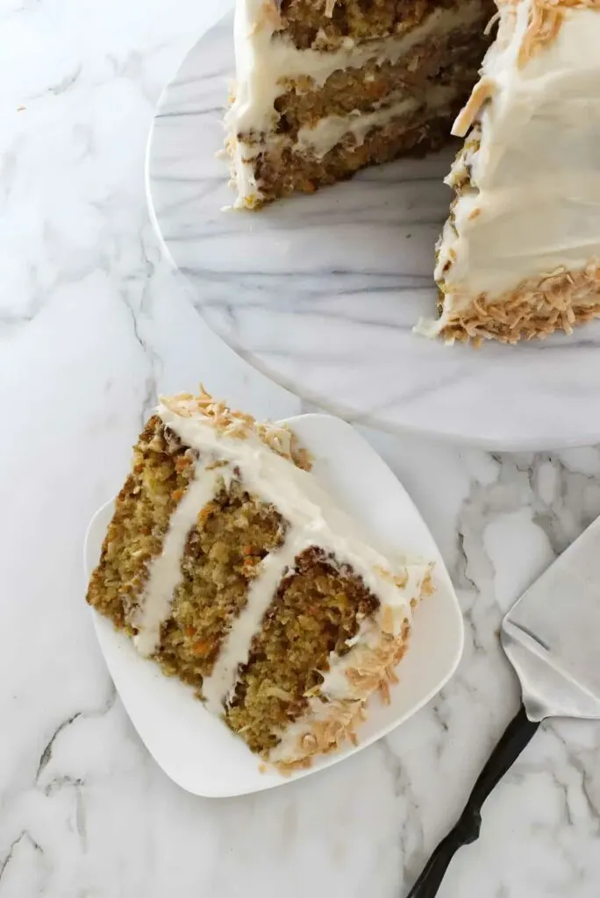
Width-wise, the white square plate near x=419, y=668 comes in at 0.142 m.
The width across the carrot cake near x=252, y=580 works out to 0.095 m.
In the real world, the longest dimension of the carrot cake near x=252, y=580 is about 0.145 m.
